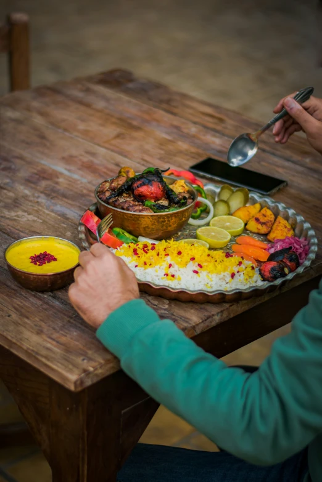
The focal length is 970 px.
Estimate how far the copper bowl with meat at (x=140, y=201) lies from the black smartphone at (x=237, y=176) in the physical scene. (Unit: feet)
1.0 ft
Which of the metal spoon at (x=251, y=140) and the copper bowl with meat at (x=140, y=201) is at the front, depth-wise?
The copper bowl with meat
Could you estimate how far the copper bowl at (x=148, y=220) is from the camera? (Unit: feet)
4.8 ft
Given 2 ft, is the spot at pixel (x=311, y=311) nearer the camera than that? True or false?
False
